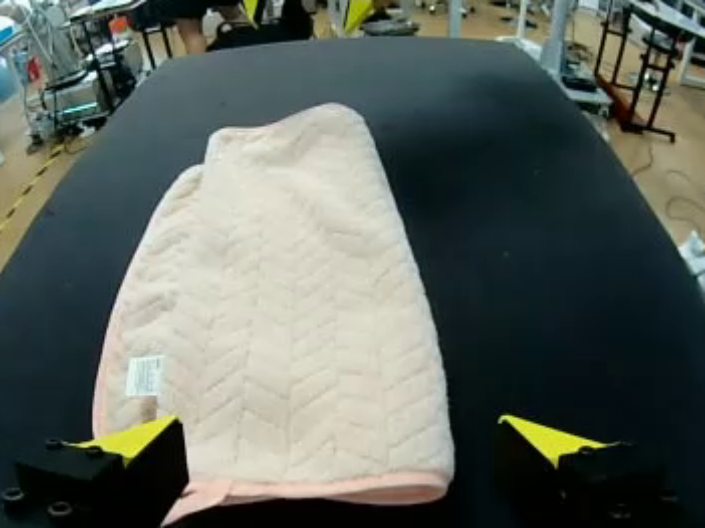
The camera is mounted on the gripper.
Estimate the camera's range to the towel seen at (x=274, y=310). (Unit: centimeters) I'd say 26.5 cm.
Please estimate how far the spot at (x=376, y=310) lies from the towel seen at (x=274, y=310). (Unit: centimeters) Estimated: 6.6 cm.
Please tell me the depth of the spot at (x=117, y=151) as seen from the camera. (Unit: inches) Roughly 18.3 in.
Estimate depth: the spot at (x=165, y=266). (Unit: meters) The camera is 0.313 m from the spot at (x=165, y=266).
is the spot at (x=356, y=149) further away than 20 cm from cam yes
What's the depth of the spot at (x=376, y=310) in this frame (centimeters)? About 25.0 cm.
